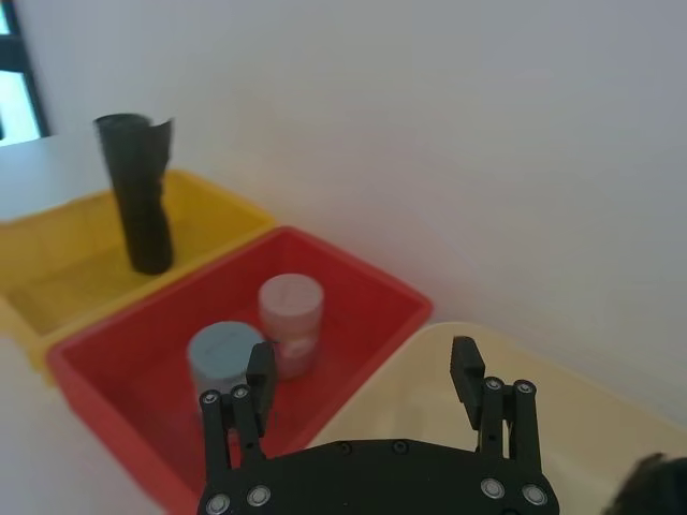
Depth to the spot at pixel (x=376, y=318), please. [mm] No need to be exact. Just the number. 428
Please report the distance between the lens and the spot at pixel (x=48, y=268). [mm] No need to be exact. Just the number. 459
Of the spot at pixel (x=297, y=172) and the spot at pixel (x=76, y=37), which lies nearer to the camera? spot at pixel (x=297, y=172)
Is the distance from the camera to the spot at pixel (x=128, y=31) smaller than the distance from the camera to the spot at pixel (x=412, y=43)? Nope.
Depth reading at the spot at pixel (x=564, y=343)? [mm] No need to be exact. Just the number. 387
